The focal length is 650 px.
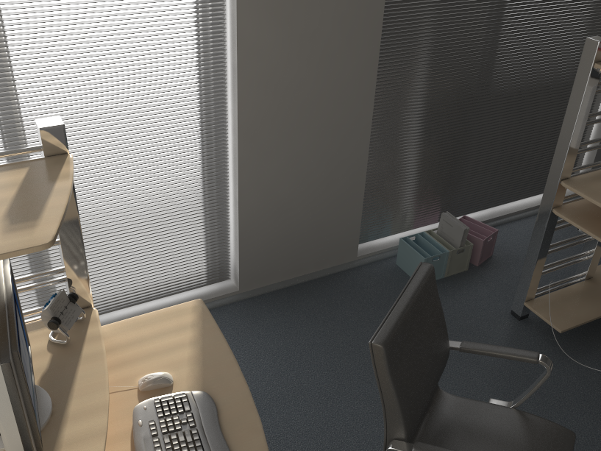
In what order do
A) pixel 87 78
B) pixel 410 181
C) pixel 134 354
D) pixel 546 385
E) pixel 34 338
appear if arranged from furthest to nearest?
pixel 410 181
pixel 546 385
pixel 87 78
pixel 134 354
pixel 34 338

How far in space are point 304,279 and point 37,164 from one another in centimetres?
223

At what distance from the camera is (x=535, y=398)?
125 inches

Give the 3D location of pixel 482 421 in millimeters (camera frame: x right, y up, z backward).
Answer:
(656, -707, -2362)

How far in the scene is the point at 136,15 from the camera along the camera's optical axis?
9.41ft

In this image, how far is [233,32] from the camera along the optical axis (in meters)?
2.97

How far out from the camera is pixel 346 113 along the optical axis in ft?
11.4

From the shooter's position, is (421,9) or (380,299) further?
(380,299)

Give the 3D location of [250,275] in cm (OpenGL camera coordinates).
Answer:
(-28, -28, -370)

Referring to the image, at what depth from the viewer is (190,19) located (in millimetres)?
2999

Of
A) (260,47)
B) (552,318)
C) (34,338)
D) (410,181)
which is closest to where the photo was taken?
(34,338)

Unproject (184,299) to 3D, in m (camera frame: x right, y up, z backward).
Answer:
(-0.65, -0.41, -3.62)

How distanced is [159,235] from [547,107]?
106 inches

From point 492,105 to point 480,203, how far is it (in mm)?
723

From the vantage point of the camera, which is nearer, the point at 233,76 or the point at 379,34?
the point at 233,76

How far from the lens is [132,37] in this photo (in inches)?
110

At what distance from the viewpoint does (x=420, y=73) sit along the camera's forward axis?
12.0 ft

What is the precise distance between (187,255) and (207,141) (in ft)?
2.16

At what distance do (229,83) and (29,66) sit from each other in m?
0.92

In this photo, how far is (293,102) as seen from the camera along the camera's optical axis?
3.27 metres

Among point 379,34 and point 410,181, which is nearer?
point 379,34

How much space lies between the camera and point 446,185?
4232 mm

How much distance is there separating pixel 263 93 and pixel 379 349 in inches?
64.9
